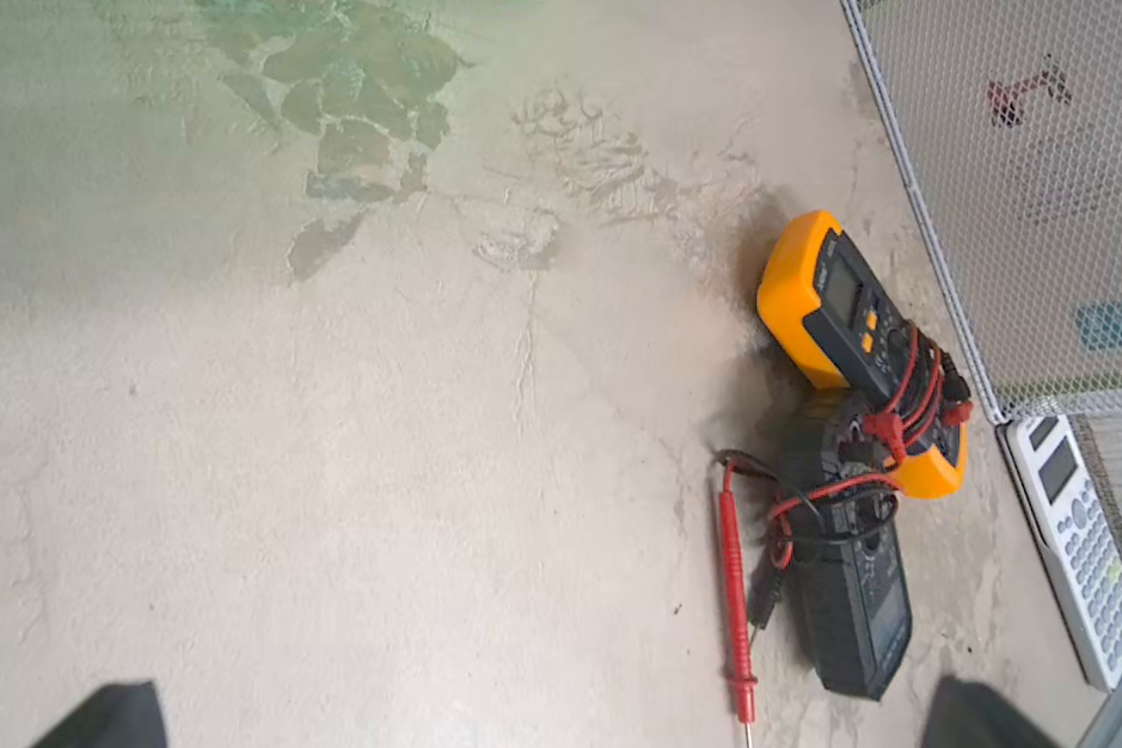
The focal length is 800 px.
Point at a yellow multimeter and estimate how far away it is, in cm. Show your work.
Position in the image: (837, 322)
Edge pixels: (776, 244), (963, 471)
Size in the image = √((963 − 776)² + (471 − 244)²) = 294 px
Real size ≈ 14.2 cm
Depth = focal length × real size / size in the image = 800 × 14.2 / 294 = 38.6 cm
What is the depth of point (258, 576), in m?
0.243
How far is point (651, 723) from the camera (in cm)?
31.4
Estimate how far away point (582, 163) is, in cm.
36.1
